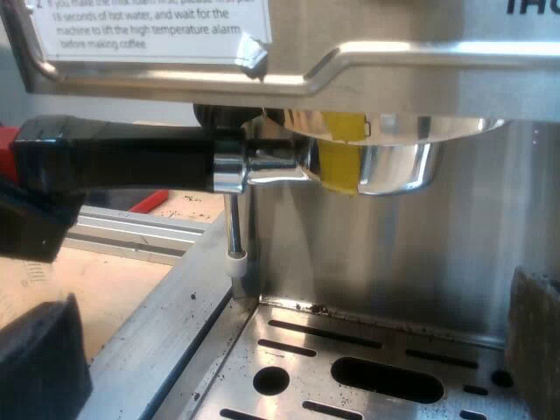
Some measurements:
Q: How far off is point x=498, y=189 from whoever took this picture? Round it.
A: 10 in
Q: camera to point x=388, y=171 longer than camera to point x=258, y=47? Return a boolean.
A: True
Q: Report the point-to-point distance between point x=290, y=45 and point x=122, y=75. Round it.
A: 2 in
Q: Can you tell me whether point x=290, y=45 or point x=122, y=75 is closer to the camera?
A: Point x=290, y=45
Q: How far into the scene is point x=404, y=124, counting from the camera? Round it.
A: 6 in
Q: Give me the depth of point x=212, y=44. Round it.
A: 5 in
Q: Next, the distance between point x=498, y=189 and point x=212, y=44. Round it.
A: 7 in
